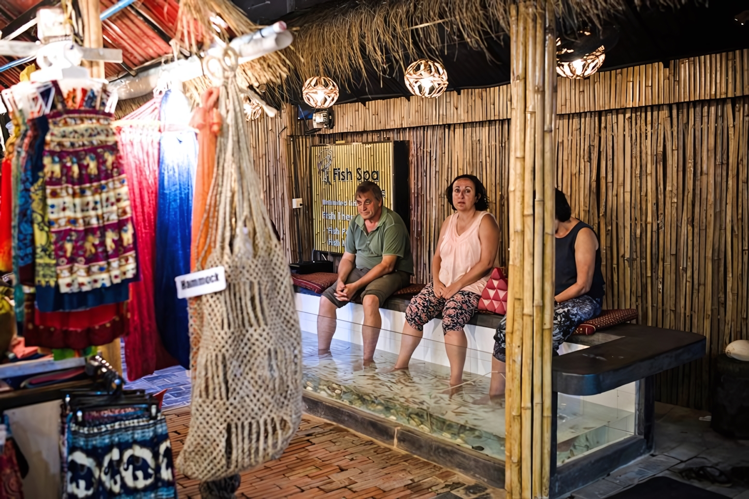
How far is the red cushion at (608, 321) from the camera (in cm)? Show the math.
Opposite edges: (573, 332), (636, 310)
Actual size: about 41.9 cm
Size in pixels = sqrt((636 - 573)^2 + (332 - 310)^2) = 67 px
Focal length: about 690 px
Depth = focal length * actual size / size in pixels = 690 * 41.9 / 67 = 431.5 cm
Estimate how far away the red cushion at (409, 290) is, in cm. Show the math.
Opposite edges: (393, 295), (425, 285)
Actual size: about 26.5 cm
Size in pixels = sqrt((425 - 393)^2 + (295 - 285)^2) = 34 px
Depth = focal length * actual size / size in pixels = 690 * 26.5 / 34 = 537.8 cm
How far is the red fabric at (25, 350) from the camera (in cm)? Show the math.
Opposite edges: (9, 348), (38, 348)
Actual size: about 10.0 cm
Size in pixels = 38 - 9 = 29 px
Depth = focal length * actual size / size in pixels = 690 * 10.0 / 29 = 237.9 cm
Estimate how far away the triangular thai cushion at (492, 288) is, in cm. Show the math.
Opposite edges: (500, 267), (491, 312)
Actual size: about 30.5 cm
Size in pixels = sqrt((500 - 491)^2 + (312 - 267)^2) = 46 px
Depth = focal length * actual size / size in pixels = 690 * 30.5 / 46 = 457.5 cm
